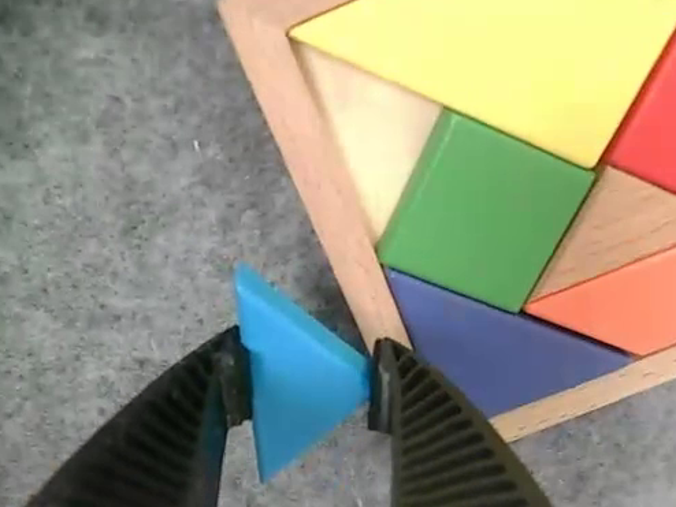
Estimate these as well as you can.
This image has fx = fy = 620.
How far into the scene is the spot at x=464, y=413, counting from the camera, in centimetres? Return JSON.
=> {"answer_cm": 10.3}
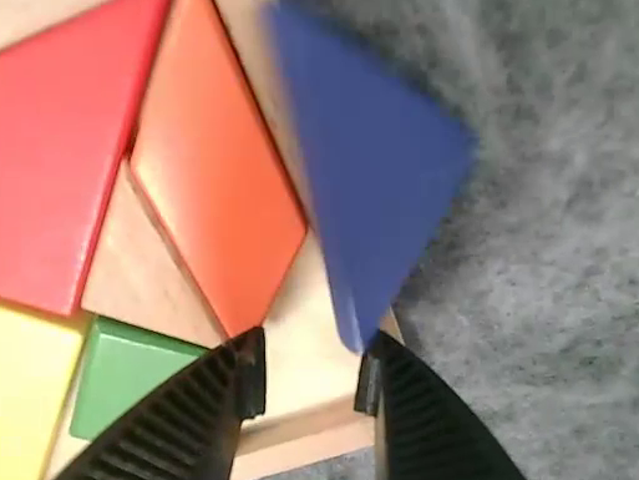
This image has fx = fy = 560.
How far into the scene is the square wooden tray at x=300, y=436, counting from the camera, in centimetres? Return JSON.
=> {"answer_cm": 13.9}
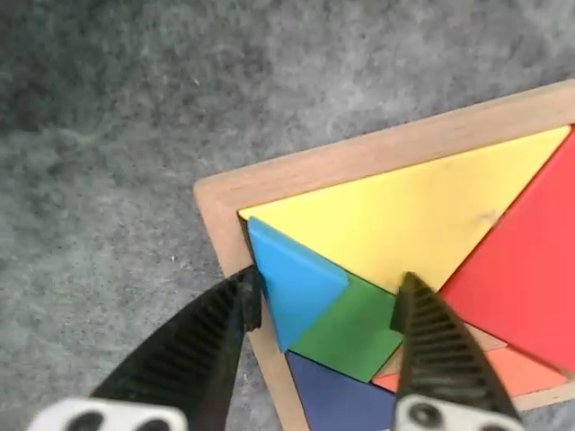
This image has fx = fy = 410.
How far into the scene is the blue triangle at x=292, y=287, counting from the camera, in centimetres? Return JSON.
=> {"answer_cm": 12.4}
